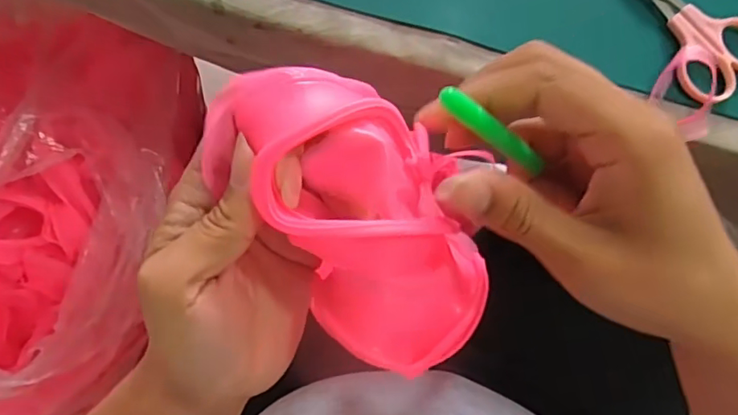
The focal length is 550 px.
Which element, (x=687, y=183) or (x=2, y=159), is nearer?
(x=687, y=183)

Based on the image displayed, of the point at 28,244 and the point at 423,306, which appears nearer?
the point at 423,306

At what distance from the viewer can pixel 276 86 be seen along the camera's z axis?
7.72 inches

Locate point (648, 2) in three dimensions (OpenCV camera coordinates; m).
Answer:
(0.167, -0.122, 0.331)

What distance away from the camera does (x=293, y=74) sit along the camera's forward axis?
0.20 m

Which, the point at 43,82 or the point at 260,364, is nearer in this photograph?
the point at 260,364

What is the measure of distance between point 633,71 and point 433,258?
0.617ft

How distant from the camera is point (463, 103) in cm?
19.1

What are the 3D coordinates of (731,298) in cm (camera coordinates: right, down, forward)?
(13.0, 3.3, 19.9)

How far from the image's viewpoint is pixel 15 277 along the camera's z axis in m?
0.51

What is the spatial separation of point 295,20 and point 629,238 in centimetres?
22.7

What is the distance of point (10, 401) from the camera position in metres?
0.45

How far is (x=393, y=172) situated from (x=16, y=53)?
1.716 feet

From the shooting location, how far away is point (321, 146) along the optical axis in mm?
199

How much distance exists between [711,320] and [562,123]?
90 millimetres

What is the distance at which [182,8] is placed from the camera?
342 mm

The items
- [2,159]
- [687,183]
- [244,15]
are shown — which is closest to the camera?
[687,183]

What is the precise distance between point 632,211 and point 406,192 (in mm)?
79

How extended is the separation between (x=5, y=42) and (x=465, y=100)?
551 mm

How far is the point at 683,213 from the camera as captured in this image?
19.1cm

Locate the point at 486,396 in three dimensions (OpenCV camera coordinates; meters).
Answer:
(0.078, 0.125, 0.367)

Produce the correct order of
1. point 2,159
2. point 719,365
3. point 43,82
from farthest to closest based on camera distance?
point 43,82 > point 2,159 > point 719,365

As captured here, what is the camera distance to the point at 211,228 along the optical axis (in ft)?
0.63
